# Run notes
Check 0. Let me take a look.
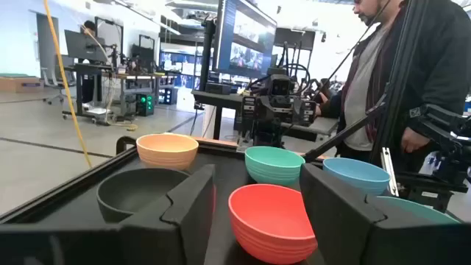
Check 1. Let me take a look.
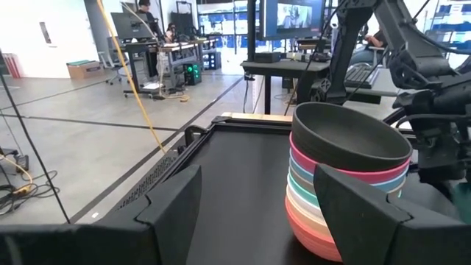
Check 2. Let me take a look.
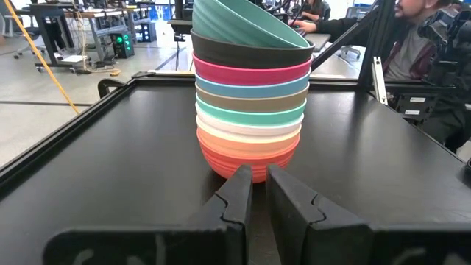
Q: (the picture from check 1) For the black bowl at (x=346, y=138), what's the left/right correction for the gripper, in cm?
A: right by 15.9 centimeters
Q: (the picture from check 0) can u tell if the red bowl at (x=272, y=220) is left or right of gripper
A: right
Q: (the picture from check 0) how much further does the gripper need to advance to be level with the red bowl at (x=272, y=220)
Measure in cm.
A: 23.6 centimeters
